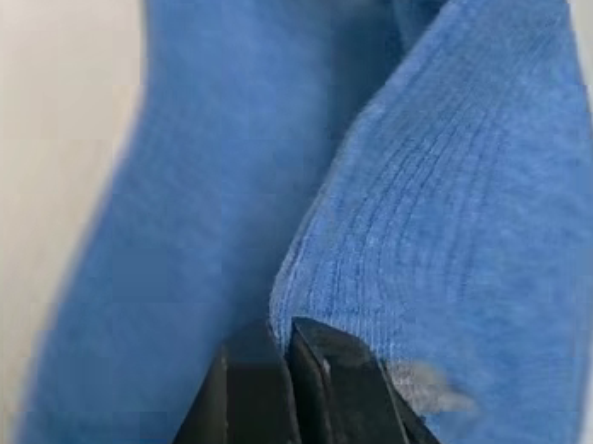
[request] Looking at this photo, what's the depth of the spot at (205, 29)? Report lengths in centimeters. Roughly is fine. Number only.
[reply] 18
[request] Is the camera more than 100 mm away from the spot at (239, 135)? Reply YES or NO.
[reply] YES.
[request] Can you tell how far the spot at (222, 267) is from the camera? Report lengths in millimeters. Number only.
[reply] 134
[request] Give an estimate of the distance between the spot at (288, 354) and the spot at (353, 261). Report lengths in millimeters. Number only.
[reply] 30
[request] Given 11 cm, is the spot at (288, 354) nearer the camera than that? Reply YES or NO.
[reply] YES.
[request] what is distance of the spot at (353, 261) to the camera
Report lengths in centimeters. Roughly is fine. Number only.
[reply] 11
